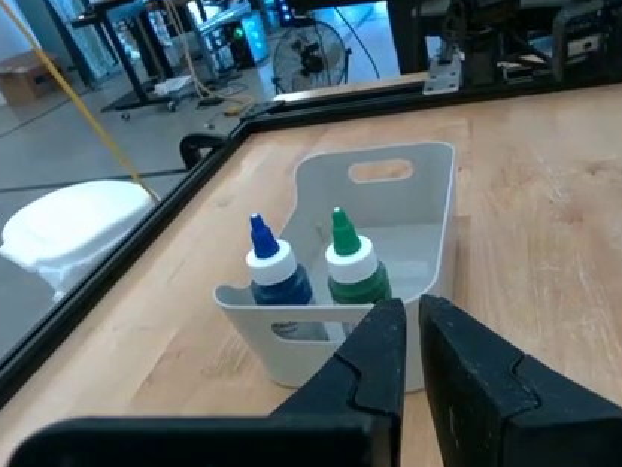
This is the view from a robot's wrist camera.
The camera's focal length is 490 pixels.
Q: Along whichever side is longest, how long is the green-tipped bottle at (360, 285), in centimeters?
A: About 4.6 cm
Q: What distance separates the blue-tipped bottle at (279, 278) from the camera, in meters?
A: About 0.279 m
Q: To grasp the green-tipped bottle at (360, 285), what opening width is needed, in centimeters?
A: About 2.7 cm
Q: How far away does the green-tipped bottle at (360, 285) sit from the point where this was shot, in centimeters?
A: About 26.6 cm
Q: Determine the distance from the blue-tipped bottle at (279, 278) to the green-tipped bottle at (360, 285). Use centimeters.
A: About 4.8 cm
